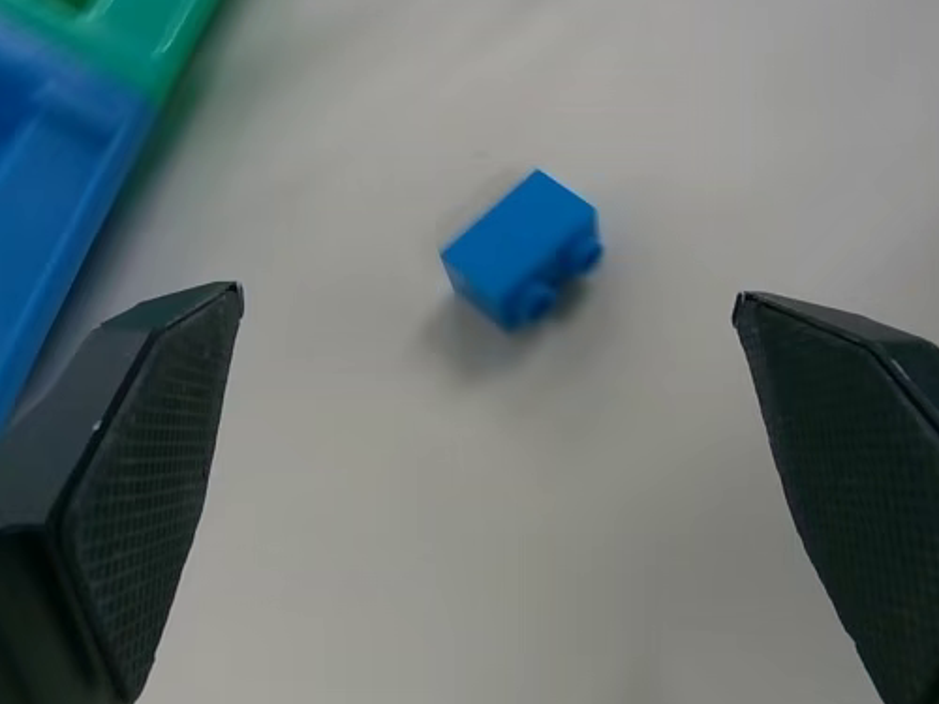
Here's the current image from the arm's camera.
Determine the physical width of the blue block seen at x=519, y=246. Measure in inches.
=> 1.4 inches
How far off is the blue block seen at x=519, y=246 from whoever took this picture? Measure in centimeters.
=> 17.0 centimeters
